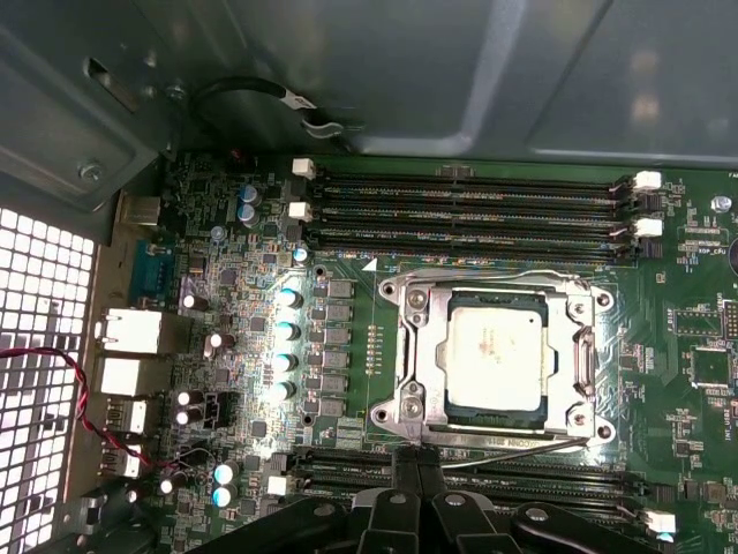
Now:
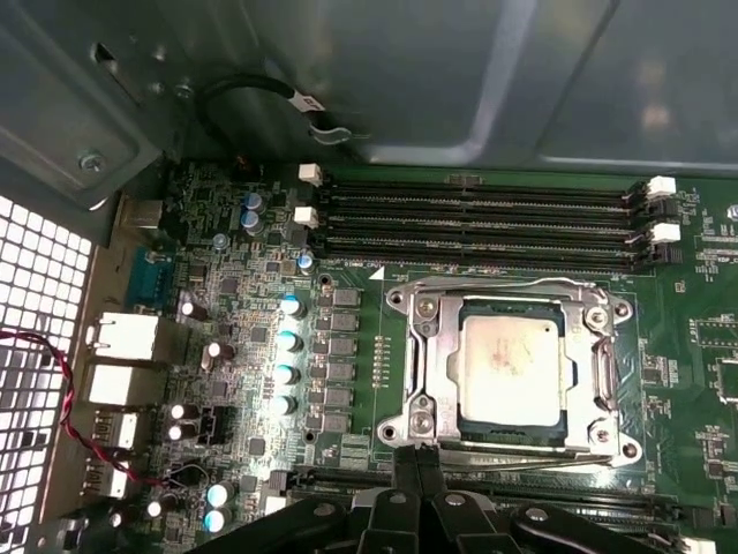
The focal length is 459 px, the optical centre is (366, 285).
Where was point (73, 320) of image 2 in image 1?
[81, 318]
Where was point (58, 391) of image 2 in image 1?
[72, 385]
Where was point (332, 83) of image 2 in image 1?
[324, 81]
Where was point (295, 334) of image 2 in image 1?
[292, 323]
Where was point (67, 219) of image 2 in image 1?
[69, 223]
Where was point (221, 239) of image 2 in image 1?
[219, 231]
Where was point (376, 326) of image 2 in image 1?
[369, 315]
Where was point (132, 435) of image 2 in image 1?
[142, 421]
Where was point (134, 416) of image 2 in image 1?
[143, 403]
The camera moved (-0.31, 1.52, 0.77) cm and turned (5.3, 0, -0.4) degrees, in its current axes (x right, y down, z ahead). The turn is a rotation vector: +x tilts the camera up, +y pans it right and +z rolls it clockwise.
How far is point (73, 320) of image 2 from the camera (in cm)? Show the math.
Same point in image 1: (81, 318)
Lens distortion: small
With the camera's turn undone = (81, 318) rotated by (-5.3, 0, 0.4) degrees = (78, 359)
Parallax in y = 359 - 320 = 39 px
Pixels from centre = 359 - 285 = 74 px
Depth = (focal length * move down - pixels from centre * move ahead) / parallax = (459 * 1.52 - 74 * 0.77) / 39 = (697.68 - 56.98) / 39 = 640.7 / 39 = 16.4 cm
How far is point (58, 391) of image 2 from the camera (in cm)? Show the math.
Same point in image 1: (72, 385)
Lens distortion: small
With the camera's turn undone = (72, 385) rotated by (-5.3, 0, 0.4) degrees = (64, 428)
Parallax in y = 428 - 391 = 37 px
Pixels from centre = 428 - 285 = 143 px
Depth = (focal length * move down - pixels from centre * move ahead) / parallax = (459 * 1.52 - 143 * 0.77) / 37 = (697.68 - 110.11) / 37 = 587.57 / 37 = 15.9 cm
